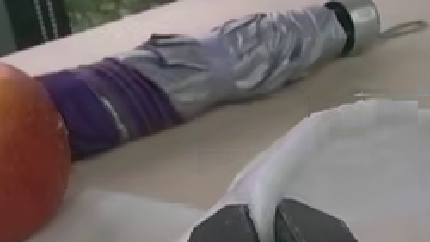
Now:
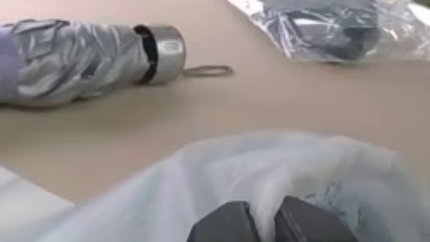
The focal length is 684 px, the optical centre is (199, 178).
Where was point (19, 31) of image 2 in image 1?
[227, 32]
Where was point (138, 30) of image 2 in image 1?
[329, 5]
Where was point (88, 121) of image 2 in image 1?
[304, 99]
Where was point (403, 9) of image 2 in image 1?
out of view
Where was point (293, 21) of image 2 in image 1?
out of view
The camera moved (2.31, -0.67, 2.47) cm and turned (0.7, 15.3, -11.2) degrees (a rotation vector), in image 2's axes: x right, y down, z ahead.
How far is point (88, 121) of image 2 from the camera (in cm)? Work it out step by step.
Same point in image 1: (304, 99)
Lens distortion: small
With the camera's turn undone = (304, 99) rotated by (-0.7, -15.3, 11.2) degrees = (134, 112)
Disparity in x = 134 - 88 = 46 px
Pixels from centre = 134 - 199 = -65 px
Depth = (focal length × move right - pixels from centre × move ahead) / disparity = (684 × 2.31 - (-65) × 2.47) / 46 = (1580.04 - (-160.55)) / 46 = 1740.59 / 46 = 37.8 cm
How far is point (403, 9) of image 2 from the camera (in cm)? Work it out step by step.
Same point in image 1: out of view, so can't triangulate
Depth ≈ 66.1 cm
